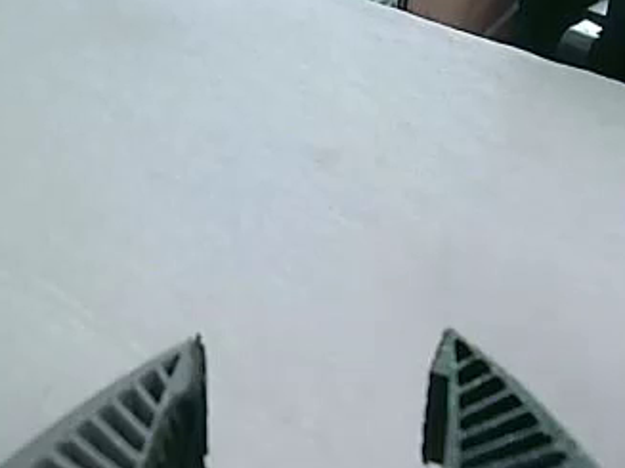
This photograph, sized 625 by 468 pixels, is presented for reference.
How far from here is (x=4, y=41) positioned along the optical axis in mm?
478

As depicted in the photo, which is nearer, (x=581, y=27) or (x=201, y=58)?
(x=201, y=58)

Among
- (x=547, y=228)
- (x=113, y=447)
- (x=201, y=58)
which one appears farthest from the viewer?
(x=201, y=58)

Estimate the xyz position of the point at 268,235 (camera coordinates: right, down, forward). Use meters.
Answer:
(-0.019, 0.001, 0.376)

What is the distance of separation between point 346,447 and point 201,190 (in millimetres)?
147

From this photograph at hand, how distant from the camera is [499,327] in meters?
0.348

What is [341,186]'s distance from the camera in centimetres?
40.5

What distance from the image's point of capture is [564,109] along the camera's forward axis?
18.37 inches

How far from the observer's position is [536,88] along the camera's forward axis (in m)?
0.478

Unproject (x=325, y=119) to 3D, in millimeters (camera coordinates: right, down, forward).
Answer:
(7, -59, 442)

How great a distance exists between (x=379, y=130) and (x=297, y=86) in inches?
2.18

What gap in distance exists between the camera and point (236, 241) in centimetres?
37.1

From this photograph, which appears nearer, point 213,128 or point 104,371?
point 104,371

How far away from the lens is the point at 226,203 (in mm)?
390

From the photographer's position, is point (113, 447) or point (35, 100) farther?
point (35, 100)

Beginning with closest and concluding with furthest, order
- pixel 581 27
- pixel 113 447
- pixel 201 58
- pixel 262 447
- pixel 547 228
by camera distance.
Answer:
pixel 113 447, pixel 262 447, pixel 547 228, pixel 201 58, pixel 581 27

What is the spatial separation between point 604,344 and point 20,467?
0.288 m

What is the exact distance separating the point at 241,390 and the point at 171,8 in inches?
11.25

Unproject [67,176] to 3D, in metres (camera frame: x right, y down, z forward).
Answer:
(-0.114, -0.027, 0.395)

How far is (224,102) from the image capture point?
44.8 cm

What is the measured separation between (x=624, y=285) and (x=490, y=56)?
181mm

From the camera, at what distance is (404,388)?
322 mm

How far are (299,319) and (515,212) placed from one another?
12.1cm
